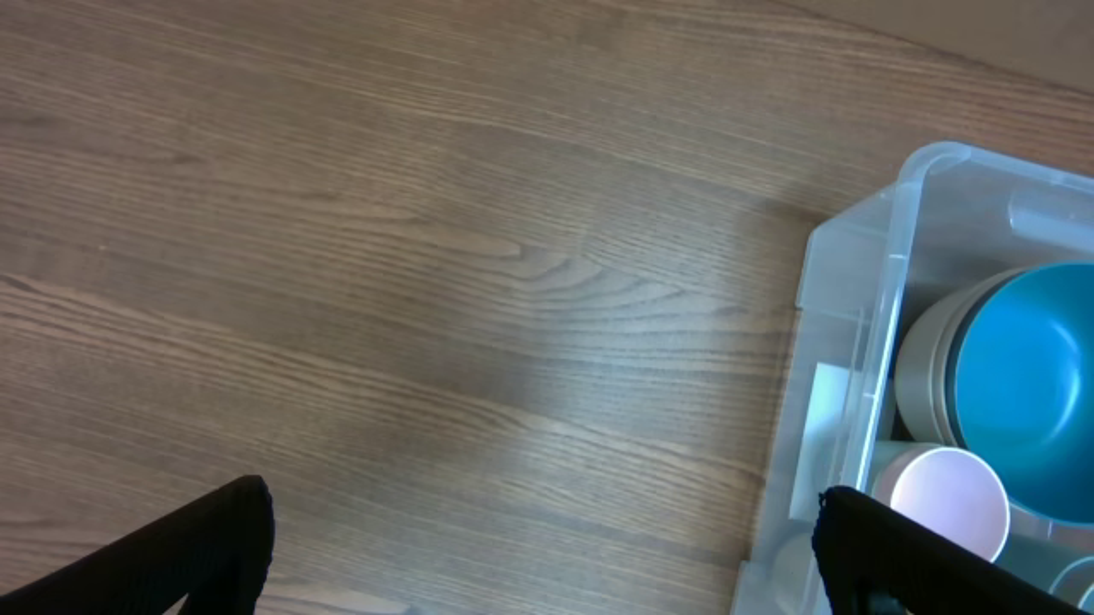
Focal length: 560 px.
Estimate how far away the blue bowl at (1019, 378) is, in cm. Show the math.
True size ~ 15.9 cm
Edge pixels: (1021, 275), (1021, 504)
Apparent size = 504 - 275 = 229 px
Depth = focal length * true size / apparent size = 560 * 15.9 / 229 = 38.9 cm
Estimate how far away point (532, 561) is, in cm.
42.2
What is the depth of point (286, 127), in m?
0.429
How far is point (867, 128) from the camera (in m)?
0.459
